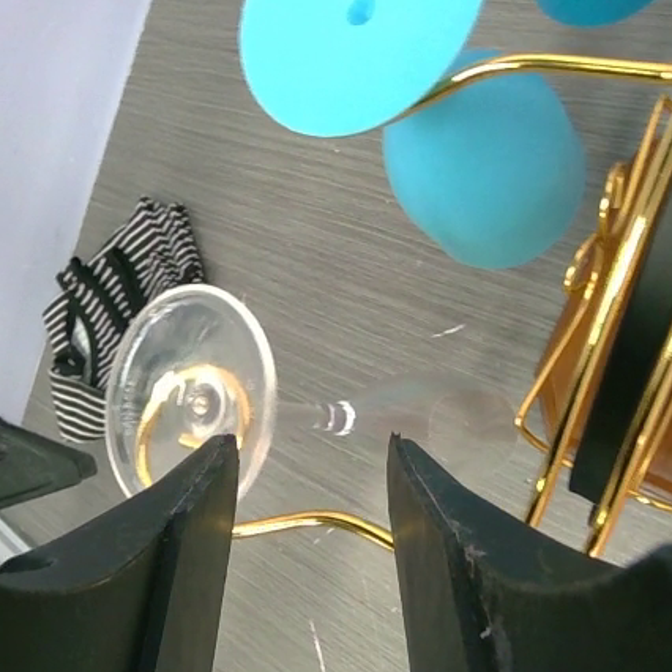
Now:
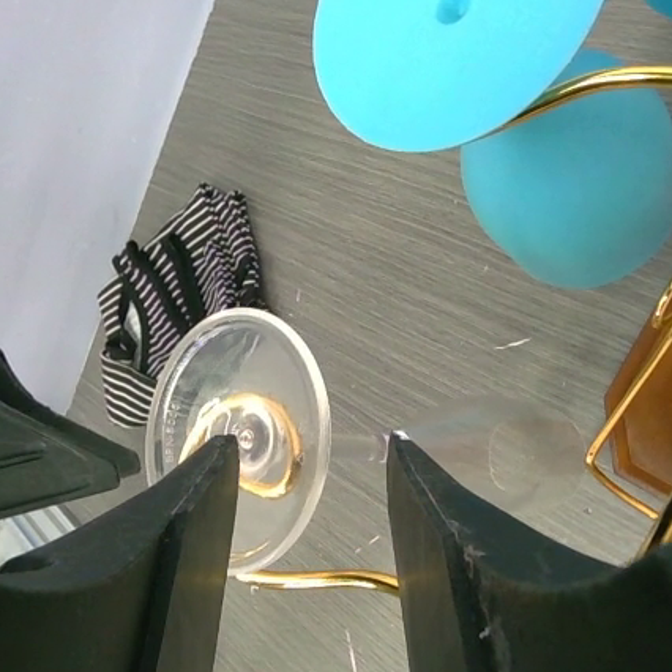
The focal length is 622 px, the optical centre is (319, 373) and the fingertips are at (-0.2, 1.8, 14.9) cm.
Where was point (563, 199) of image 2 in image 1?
[475, 183]
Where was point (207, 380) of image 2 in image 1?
[161, 356]
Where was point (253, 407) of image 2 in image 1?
[205, 377]
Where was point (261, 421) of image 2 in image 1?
[213, 389]
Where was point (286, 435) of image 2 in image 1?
[236, 399]
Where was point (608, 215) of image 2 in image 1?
[516, 195]
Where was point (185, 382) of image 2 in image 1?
[140, 359]
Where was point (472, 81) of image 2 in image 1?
[383, 71]
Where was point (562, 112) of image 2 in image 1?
[466, 99]
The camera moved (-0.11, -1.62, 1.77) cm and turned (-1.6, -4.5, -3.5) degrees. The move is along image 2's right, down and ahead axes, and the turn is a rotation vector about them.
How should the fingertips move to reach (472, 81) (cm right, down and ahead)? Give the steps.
Same point in image 1: (383, 71)
Lens distortion: small
Without the rotation = (383, 71) rotated by (1.6, 4.5, 3.5) degrees = (454, 51)
Disparity in y = 51 - 81 = -30 px
Pixels from centre = 51 - 373 = -322 px
Depth = (focal length * move down - pixels from centre * move ahead) / disparity = (622 * (-1.62) - (-322) * 1.77) / (-30) = (-1007.64 - (-569.94)) / (-30) = -437.7 / (-30) = 14.6 cm
Right of the camera = (x - centre x) * depth / focal length = (472 - 319) * 14.6 / 622 = 3.6 cm
Down from the camera = (y - centre y) * depth / focal length = (81 - 373) * 14.6 / 622 = -6.9 cm
Offset = (right, down, depth) - fingertips = (3.6, -6.9, 14.6) - (-0.2, 1.8, 14.9) = (3.8, -8.7, -0.3) cm
Would the fingertips close on that exact spot? no
